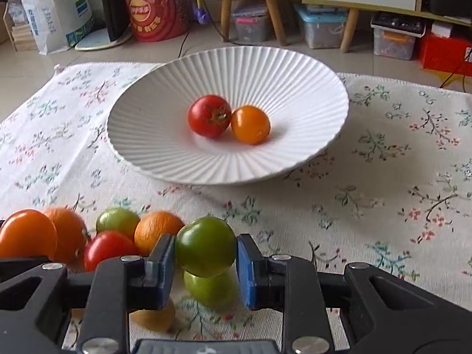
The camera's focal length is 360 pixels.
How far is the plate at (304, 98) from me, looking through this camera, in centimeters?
30.5 centimeters
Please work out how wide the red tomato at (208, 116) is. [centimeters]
3.6 centimeters
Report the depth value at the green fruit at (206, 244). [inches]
5.3 inches
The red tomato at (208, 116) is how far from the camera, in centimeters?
29.8 centimeters
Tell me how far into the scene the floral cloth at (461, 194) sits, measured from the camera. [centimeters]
23.1 centimeters
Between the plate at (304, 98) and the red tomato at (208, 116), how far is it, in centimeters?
8.7 centimeters
